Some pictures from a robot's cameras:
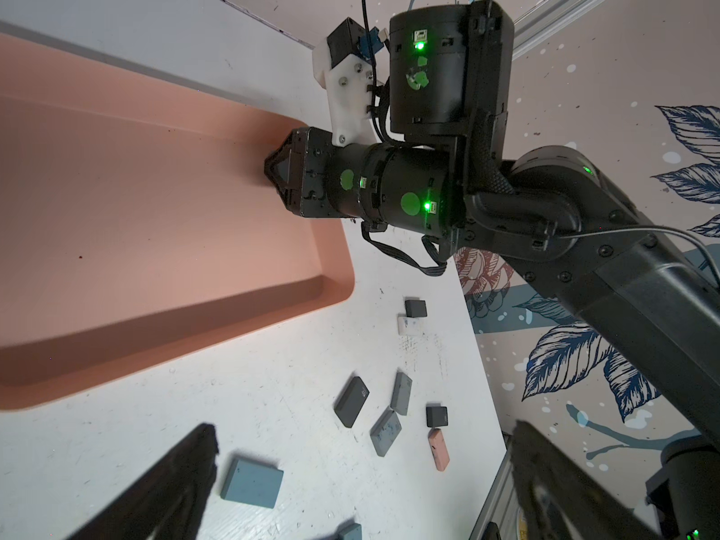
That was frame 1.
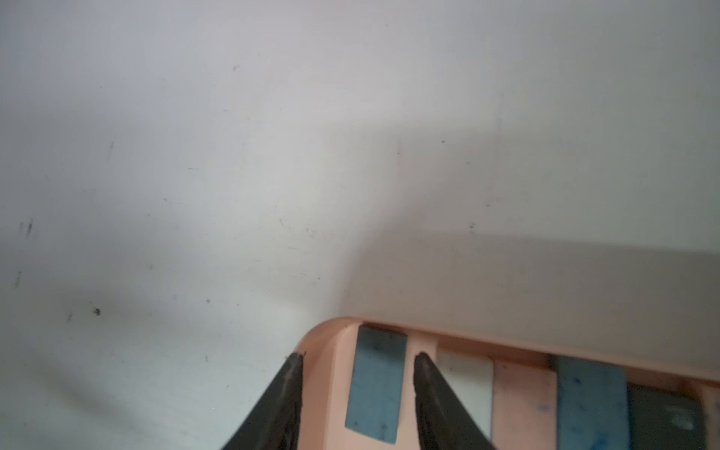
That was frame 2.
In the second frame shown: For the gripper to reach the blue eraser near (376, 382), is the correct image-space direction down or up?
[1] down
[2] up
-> [1]
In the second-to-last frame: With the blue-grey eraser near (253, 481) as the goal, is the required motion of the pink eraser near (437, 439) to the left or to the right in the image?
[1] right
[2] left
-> [2]
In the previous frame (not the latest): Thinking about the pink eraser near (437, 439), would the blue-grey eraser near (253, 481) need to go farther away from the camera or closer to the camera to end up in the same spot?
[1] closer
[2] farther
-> [2]
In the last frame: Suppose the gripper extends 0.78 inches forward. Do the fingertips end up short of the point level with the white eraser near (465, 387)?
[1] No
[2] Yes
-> [1]
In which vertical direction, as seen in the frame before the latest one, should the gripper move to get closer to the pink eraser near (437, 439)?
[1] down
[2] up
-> [1]
